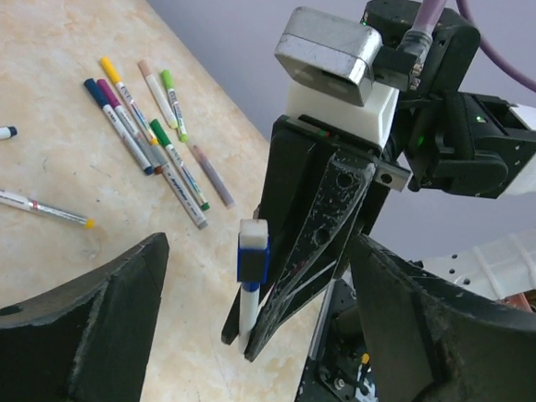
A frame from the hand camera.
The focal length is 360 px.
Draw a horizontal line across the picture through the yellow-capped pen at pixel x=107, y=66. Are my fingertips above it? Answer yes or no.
No
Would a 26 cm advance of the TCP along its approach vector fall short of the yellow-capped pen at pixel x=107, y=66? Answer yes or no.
Yes
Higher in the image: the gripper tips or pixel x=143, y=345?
The gripper tips
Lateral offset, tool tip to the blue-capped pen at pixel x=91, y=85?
20.5 cm left
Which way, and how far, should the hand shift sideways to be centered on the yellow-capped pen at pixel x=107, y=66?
20.3 cm left
